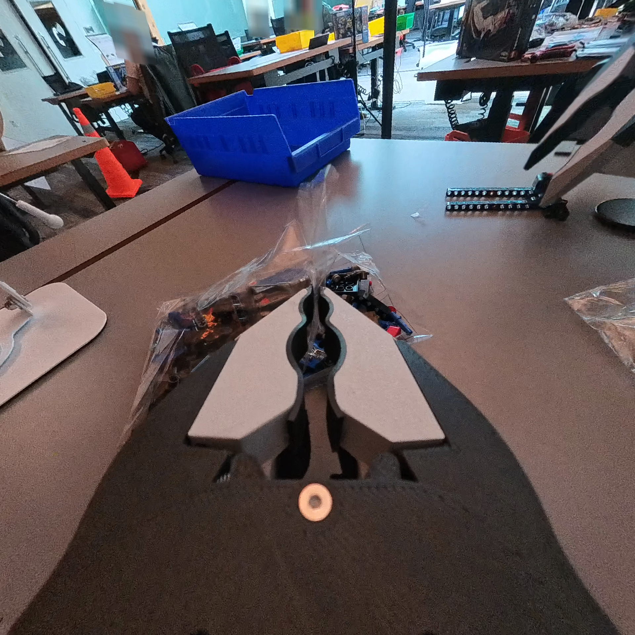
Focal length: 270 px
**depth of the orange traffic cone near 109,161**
251.4 cm

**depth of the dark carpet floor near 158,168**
327.1 cm

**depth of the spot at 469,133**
168.3 cm

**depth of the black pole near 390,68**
115.9 cm

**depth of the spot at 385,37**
110.4 cm

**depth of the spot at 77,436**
19.8 cm

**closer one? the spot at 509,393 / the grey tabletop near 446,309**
the spot at 509,393

